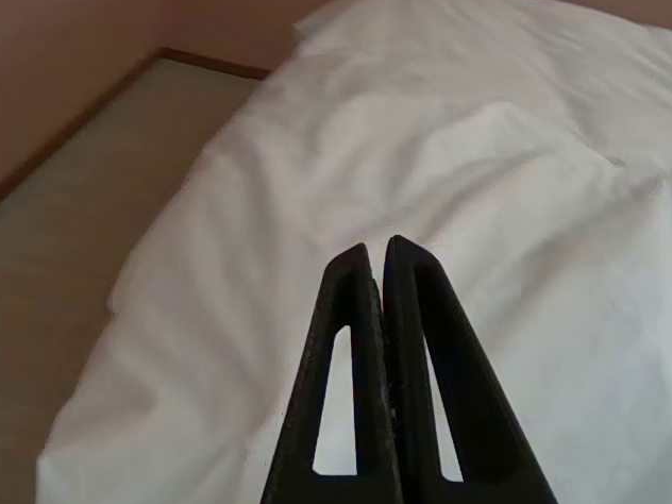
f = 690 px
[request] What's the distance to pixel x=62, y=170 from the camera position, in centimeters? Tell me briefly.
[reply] 176.6 cm.
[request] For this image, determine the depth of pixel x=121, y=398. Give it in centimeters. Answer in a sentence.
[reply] It's 43.9 cm away.
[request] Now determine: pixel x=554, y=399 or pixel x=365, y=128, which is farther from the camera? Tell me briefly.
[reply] Pixel x=365, y=128, I'd say.
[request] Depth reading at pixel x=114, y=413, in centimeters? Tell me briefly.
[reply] 43.1 cm from the camera.
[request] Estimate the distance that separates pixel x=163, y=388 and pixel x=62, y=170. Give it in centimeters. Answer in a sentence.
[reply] My estimate is 149.0 cm.
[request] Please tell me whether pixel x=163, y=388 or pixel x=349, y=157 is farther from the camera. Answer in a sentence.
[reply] Pixel x=349, y=157 is deeper.
